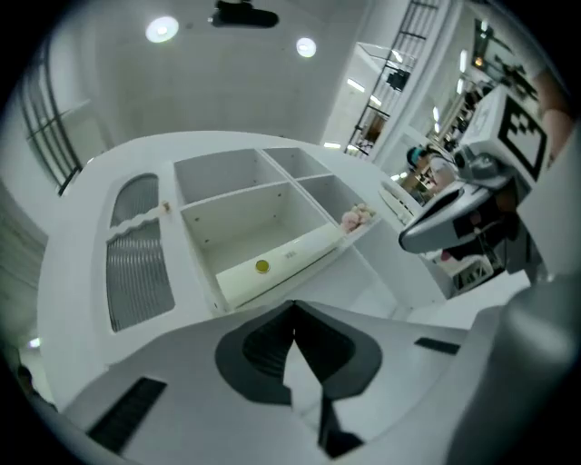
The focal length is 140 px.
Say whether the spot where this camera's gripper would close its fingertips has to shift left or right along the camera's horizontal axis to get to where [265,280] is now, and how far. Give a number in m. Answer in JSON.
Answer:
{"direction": "left", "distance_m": 0.055}

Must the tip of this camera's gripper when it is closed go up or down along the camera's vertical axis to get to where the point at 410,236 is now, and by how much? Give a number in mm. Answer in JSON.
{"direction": "up", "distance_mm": 49}

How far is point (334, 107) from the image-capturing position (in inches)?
143.70

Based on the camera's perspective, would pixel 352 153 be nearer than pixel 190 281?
No

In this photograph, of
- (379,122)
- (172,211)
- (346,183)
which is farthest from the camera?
(379,122)

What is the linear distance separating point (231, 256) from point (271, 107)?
15.342 feet

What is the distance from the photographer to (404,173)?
3.937 m

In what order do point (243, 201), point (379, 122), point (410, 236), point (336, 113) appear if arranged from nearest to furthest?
point (410, 236) < point (243, 201) < point (379, 122) < point (336, 113)

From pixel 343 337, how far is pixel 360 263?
2.321 ft

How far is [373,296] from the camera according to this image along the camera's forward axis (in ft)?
1.899

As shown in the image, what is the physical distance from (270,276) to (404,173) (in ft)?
19.756

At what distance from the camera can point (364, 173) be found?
148.3cm

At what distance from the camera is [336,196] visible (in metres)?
0.680

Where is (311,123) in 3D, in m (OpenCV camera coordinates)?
(0.728, -3.822, 4.023)

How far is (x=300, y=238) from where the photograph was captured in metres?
0.316

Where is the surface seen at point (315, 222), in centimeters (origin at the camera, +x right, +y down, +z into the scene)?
(8.6, -3.6, 47.6)

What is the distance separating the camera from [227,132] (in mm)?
1323

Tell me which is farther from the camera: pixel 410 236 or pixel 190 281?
pixel 190 281

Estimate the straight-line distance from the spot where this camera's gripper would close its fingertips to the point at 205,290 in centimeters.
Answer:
23.4

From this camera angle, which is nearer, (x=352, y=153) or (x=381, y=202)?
(x=381, y=202)

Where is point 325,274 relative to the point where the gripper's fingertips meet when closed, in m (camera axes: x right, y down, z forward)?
(0.145, 0.135, 0.473)

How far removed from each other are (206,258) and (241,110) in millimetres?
4406

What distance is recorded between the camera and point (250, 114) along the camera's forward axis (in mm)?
3150

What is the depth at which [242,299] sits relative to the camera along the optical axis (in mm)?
218

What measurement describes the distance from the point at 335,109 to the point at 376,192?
4658 millimetres

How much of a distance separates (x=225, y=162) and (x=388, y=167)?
456.7cm

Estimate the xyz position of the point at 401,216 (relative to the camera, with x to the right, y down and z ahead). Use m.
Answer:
(1.019, -0.145, 1.060)
